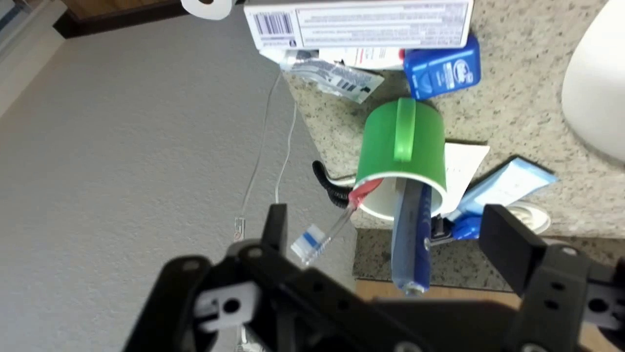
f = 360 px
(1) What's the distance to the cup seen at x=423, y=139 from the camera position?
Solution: 10.8 in
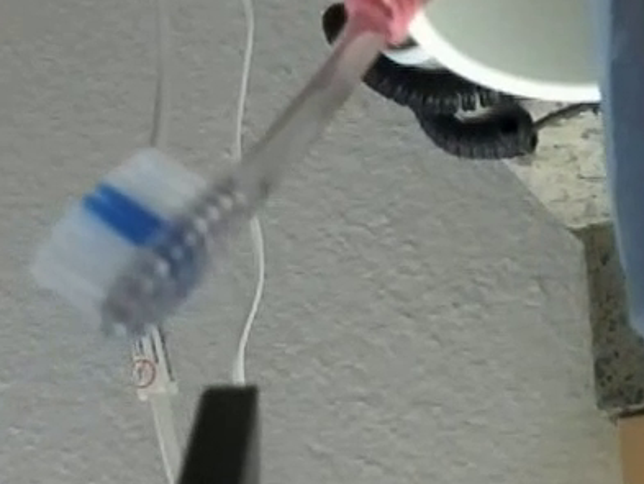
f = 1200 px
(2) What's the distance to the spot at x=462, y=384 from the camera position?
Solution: 19.4 in
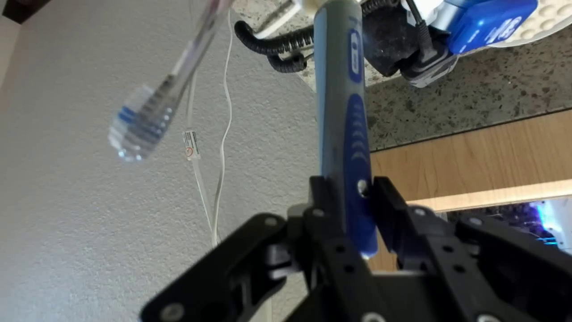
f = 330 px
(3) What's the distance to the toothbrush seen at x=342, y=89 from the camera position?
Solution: 6.5 in
